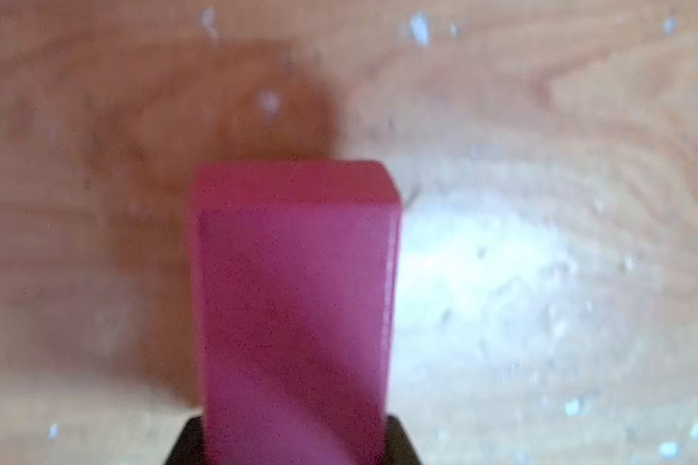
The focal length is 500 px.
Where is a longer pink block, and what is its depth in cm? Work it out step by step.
Position in the image: (292, 224)
Endpoints: (201, 352), (389, 348)
Apparent span = √((389 - 201)² + (352 - 348)²) = 188 px
Real span ≈ 2.8 cm
Depth = focal length × real span / apparent span = 500 × 2.8 / 188 = 7.4 cm
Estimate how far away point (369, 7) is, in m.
0.08
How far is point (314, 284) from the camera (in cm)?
7.1
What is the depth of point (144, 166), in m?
0.08
